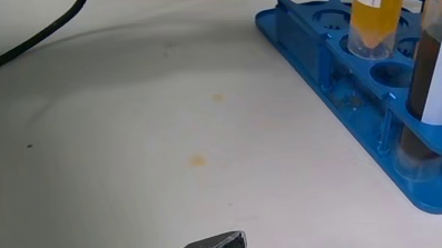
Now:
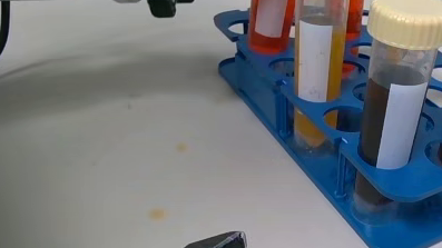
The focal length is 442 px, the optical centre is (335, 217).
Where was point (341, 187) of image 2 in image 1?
[385, 142]
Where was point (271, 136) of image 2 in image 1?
[310, 90]
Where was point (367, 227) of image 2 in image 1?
[410, 182]
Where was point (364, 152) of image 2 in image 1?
[413, 108]
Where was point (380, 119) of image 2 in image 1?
[431, 74]
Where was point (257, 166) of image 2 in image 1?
[299, 119]
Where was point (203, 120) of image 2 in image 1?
[242, 73]
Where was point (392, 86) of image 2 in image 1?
out of view
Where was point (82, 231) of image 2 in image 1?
[136, 180]
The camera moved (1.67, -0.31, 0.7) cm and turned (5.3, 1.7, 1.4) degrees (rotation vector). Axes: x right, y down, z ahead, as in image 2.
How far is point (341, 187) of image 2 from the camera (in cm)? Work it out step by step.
In image 1: (385, 142)
Lens distortion: small
With the camera's turn undone = (385, 142) rotated by (-5.3, -1.7, -1.4) degrees = (370, 183)
Disparity in x = 370 - 341 = 29 px
Pixels from centre = 370 - 335 = 35 px
Depth = (focal length × move right - pixels from centre × move ahead) / disparity = (442 × 1.67 - 35 × 0.7) / 29 = (738.14 - 24.5) / 29 = 713.64 / 29 = 24.6 cm
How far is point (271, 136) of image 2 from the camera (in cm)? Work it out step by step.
In image 1: (310, 90)
Lens distortion: small
With the camera's turn undone = (310, 90) rotated by (-5.3, -1.7, -1.4) degrees = (295, 134)
Disparity in x = 295 - 271 = 24 px
Pixels from centre = 295 - 335 = -40 px
Depth = (focal length × move right - pixels from centre × move ahead) / disparity = (442 × 1.67 - (-40) × 0.7) / 24 = (738.14 - (-28)) / 24 = 766.14 / 24 = 31.9 cm
